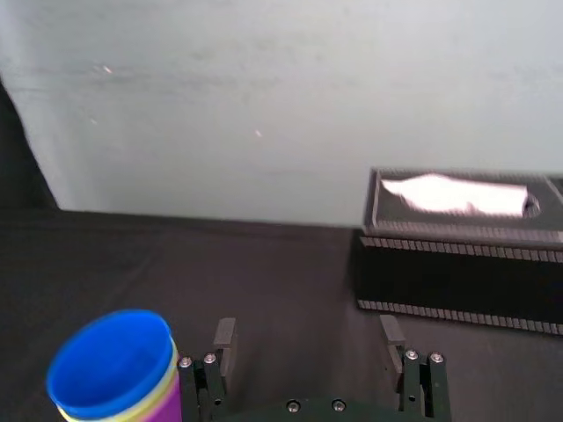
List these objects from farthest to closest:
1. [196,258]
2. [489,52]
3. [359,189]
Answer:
[359,189] > [489,52] > [196,258]

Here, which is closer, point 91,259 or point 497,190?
point 497,190

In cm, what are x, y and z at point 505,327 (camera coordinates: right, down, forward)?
(19.7, 9.9, 30.6)

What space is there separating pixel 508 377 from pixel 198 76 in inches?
26.48

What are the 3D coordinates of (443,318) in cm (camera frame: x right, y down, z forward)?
(14.8, 9.5, 32.0)

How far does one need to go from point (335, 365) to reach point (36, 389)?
255 mm

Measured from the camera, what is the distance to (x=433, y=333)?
0.308 m

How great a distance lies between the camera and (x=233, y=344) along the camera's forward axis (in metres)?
0.162

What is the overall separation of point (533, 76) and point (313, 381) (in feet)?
1.886

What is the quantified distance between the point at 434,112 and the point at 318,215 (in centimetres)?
31.1

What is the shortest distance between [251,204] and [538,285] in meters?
0.611

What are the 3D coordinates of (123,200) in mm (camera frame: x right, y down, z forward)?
(-422, -41, 902)

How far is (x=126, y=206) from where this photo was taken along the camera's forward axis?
910 millimetres

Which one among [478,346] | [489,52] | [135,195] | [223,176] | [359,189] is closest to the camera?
[478,346]

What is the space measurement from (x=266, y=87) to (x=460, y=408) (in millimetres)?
584

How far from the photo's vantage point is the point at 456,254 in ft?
0.901

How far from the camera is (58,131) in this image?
0.840 m

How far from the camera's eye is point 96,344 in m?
0.207

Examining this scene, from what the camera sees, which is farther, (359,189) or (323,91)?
(359,189)

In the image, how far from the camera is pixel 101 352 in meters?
0.209

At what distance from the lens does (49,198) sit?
780 millimetres

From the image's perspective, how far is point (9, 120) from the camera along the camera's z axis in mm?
713

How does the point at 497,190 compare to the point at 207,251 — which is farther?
the point at 207,251
